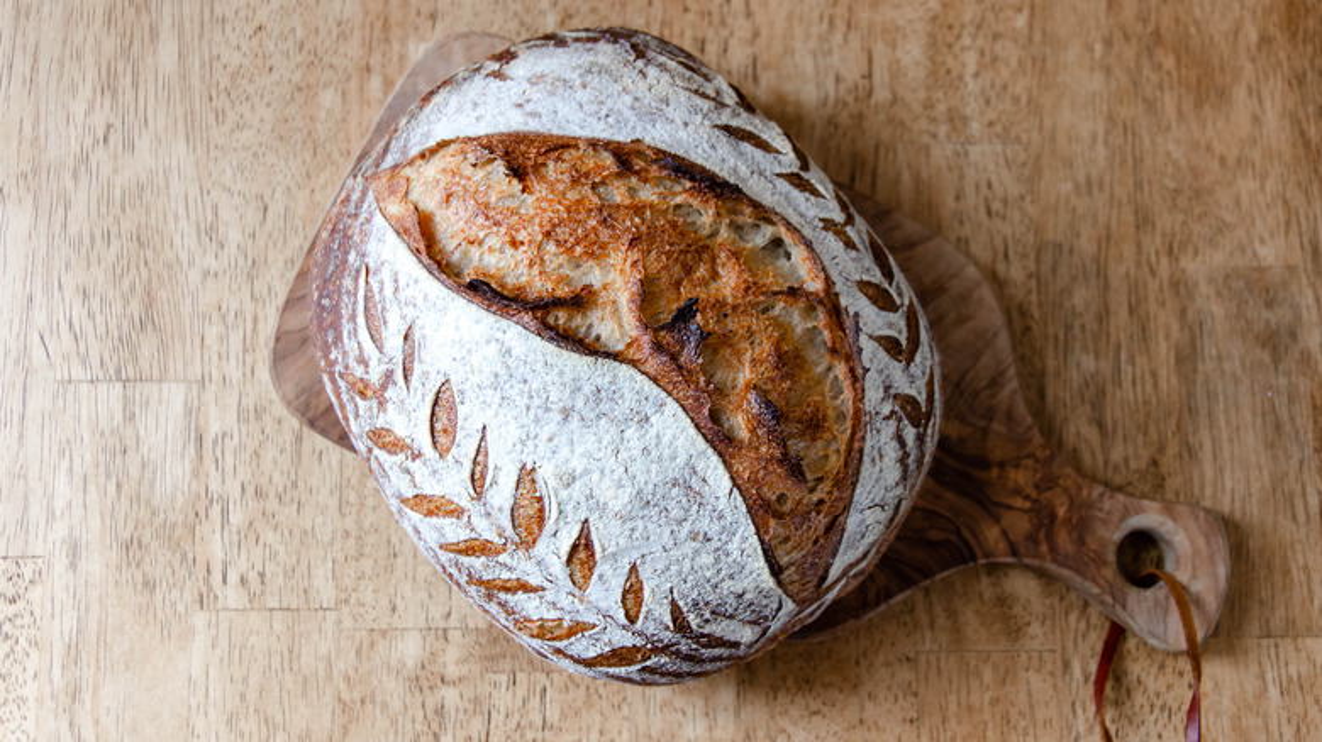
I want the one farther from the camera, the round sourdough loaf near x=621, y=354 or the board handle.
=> The board handle.
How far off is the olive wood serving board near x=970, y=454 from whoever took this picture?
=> 22.7 in.
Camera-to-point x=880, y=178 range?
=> 23.5 in.
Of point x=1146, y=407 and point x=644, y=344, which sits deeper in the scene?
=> Point x=1146, y=407.
